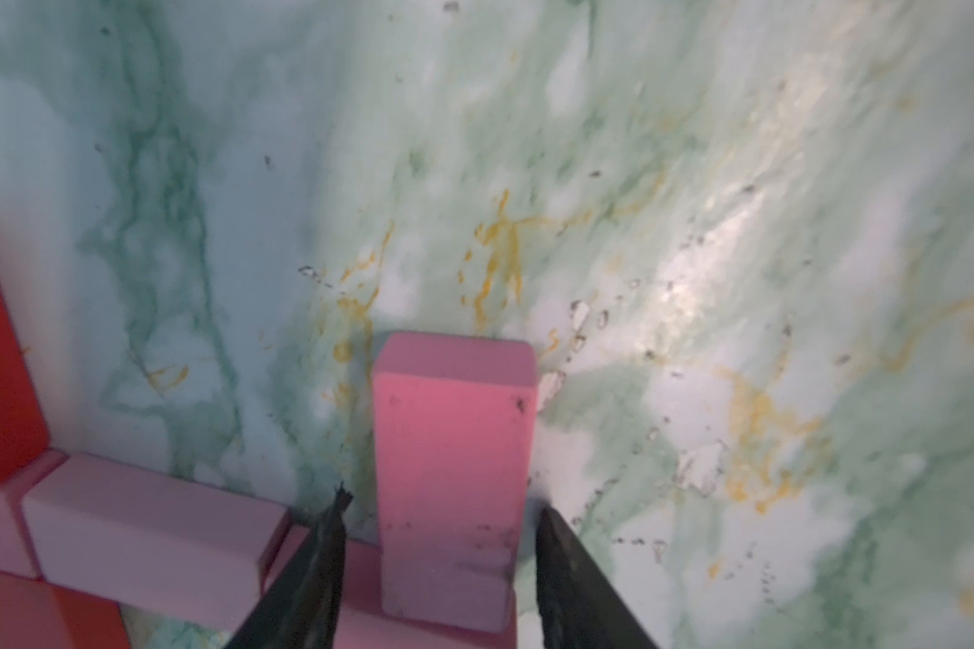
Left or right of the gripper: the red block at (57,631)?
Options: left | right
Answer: left
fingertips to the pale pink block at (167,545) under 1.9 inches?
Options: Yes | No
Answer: No
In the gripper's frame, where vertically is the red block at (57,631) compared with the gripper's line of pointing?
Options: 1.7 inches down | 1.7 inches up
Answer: 1.7 inches down
